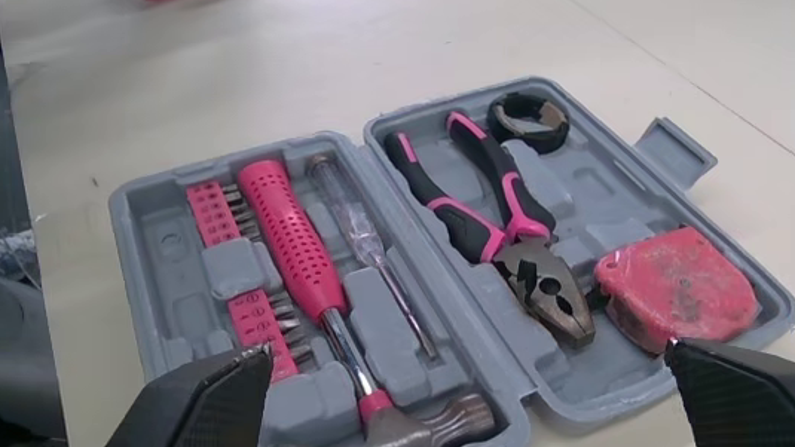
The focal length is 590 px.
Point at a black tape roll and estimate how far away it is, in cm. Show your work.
Pixel: (526, 107)
Edges: (489, 109), (567, 134)
Span in the image = √((567 - 489)² + (134 - 109)²) = 82 px
Physical span ≈ 4.5 cm
Distance = focal length · physical span / span in the image = 590 · 4.5 / 82 = 32.4 cm
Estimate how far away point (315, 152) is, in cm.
30.1
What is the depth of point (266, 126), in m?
0.347
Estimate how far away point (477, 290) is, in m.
0.246
